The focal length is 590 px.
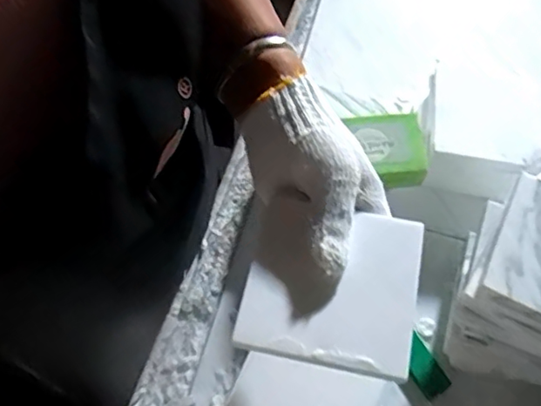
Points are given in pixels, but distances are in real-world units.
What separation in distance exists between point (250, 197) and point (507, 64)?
33.3 cm

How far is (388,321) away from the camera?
1.119 ft

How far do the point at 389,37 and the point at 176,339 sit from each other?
411 mm

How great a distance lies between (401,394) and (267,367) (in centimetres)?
12.7

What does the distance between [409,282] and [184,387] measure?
0.23 m

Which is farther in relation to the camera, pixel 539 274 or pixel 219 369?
pixel 219 369

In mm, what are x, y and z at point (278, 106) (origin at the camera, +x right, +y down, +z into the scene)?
(5, -62, 377)

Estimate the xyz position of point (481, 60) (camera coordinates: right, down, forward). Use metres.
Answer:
(0.237, -0.160, 0.658)

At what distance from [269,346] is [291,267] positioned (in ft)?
0.20

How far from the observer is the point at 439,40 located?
2.199 ft

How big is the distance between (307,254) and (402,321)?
0.232ft

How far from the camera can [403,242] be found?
369 millimetres

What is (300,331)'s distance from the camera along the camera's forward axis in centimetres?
33.7

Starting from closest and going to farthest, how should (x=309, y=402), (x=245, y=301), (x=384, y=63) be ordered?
(x=245, y=301), (x=309, y=402), (x=384, y=63)

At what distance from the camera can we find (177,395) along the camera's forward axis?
488 mm

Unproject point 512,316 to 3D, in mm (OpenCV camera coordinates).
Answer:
(166, 78, 402)

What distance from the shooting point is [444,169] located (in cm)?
55.2

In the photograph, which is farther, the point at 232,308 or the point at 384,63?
the point at 384,63

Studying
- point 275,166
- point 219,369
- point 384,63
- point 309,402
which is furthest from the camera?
point 384,63

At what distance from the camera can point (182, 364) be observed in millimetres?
503

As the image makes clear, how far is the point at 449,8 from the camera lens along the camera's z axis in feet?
2.28

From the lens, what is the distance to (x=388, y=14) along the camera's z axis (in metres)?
0.69

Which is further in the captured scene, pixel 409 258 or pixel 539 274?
pixel 539 274
